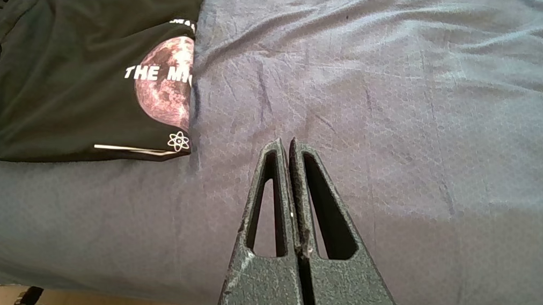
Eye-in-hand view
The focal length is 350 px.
Which lies at a shorter distance from the camera: pixel (x=325, y=22) or pixel (x=151, y=203)?
A) pixel (x=325, y=22)
B) pixel (x=151, y=203)

B

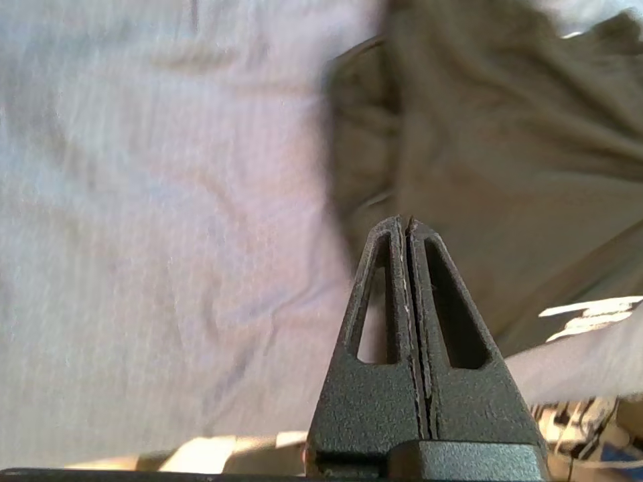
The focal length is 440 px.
Which lies at a shorter distance from the camera: pixel (x=214, y=108) or pixel (x=556, y=435)?
A) pixel (x=214, y=108)
B) pixel (x=556, y=435)

A

